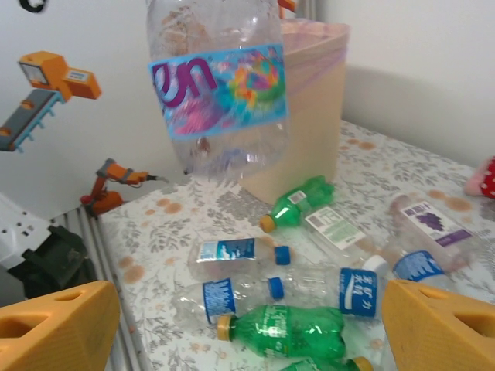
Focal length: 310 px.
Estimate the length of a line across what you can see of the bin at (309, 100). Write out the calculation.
Actual span ≈ 33.3 cm
Edges: (283, 193), (328, 23)
Span in the image = √((328 - 283)² + (193 - 23)²) = 176 px
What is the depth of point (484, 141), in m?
0.63
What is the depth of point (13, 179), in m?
0.65
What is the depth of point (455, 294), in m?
0.08
